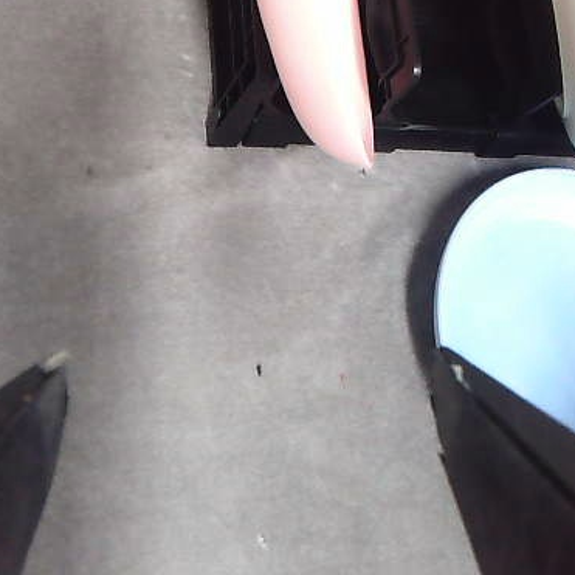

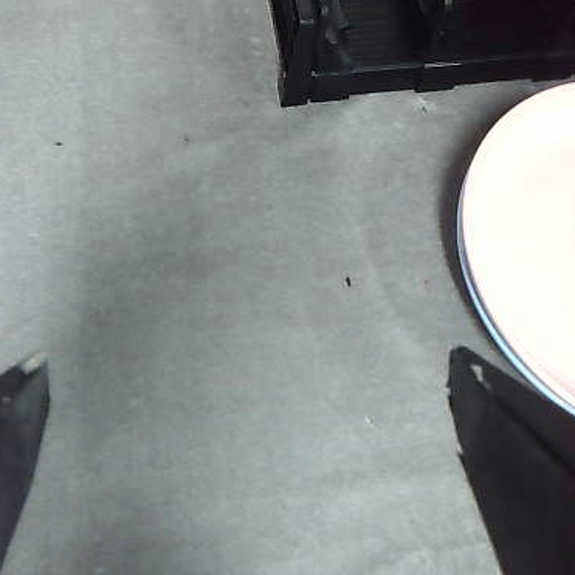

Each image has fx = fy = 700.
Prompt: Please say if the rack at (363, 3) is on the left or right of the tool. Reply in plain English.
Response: Right.

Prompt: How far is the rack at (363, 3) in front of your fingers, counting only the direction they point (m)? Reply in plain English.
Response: 0.356 meters from the fingertips.

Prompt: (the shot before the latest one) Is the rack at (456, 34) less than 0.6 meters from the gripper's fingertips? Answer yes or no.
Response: Yes

